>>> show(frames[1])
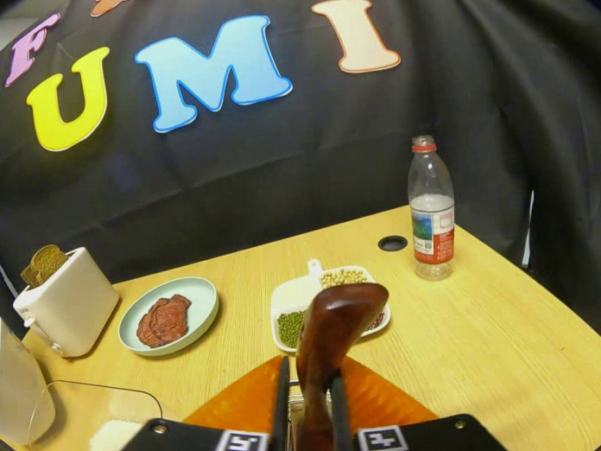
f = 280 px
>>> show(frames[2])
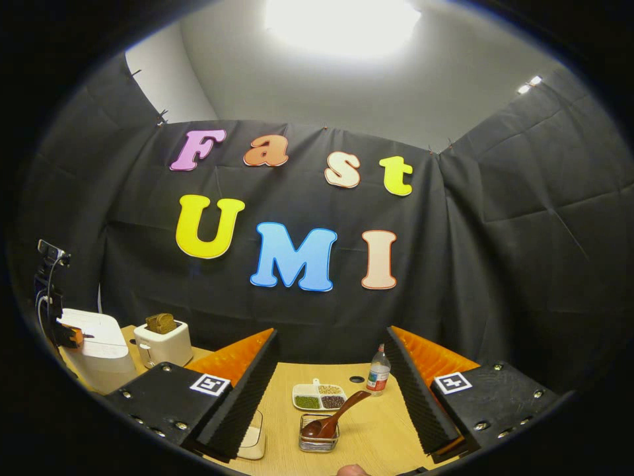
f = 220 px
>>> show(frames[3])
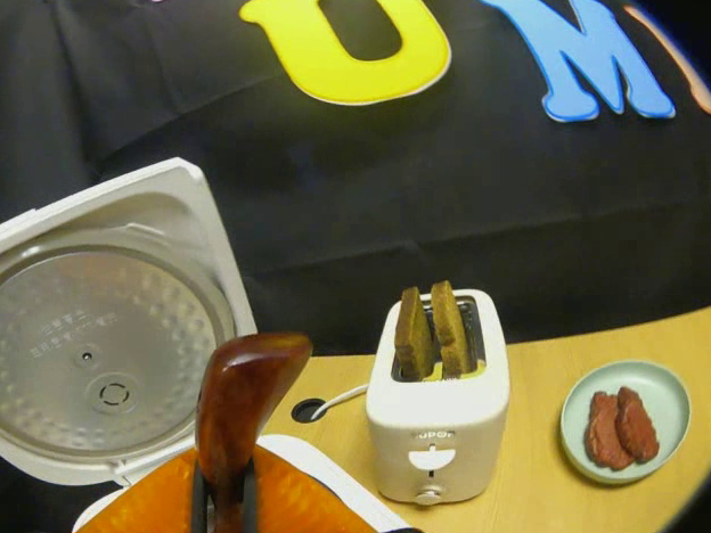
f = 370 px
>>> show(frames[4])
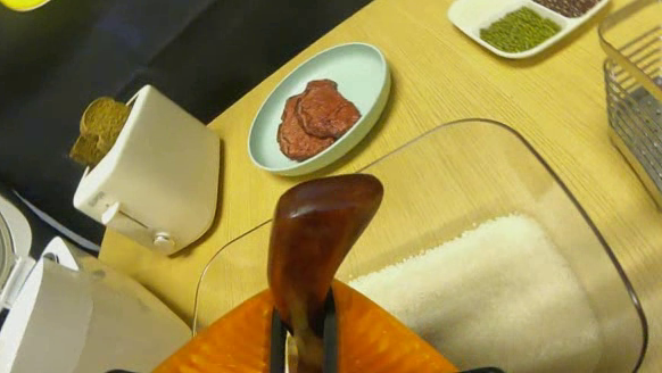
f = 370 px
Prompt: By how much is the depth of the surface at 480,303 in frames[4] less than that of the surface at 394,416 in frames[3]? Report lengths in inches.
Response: 2.3 inches

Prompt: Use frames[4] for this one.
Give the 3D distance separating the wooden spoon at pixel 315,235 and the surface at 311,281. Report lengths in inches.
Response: 0.8 inches

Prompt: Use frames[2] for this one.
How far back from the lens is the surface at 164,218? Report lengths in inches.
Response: 33.7 inches

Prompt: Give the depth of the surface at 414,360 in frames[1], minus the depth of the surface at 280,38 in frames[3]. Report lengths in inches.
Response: -11.2 inches

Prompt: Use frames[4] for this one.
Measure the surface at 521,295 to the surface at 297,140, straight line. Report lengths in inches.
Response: 12.6 inches

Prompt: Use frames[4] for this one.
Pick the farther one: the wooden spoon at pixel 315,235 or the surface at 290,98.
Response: The surface at 290,98

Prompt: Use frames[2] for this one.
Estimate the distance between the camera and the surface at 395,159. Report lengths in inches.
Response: 44.4 inches

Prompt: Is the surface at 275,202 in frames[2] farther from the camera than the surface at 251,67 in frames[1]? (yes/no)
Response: Yes

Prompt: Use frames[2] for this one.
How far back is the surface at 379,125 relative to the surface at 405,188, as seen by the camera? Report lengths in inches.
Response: 44.1 inches

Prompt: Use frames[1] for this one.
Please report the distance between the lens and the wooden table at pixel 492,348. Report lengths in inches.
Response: 8.8 inches

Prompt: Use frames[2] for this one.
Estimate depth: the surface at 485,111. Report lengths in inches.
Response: 54.2 inches

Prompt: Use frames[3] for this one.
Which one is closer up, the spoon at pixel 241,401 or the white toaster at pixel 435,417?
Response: The spoon

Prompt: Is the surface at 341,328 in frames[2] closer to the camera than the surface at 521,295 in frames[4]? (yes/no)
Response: No

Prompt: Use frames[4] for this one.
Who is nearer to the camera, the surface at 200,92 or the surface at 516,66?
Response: The surface at 516,66

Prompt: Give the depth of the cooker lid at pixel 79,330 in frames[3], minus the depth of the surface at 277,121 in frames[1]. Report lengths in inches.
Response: -17.6 inches

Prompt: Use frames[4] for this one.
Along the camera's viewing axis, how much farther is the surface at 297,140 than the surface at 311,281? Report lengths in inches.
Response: 12.9 inches

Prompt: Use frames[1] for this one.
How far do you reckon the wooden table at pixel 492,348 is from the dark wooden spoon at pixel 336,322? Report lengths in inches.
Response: 10.5 inches

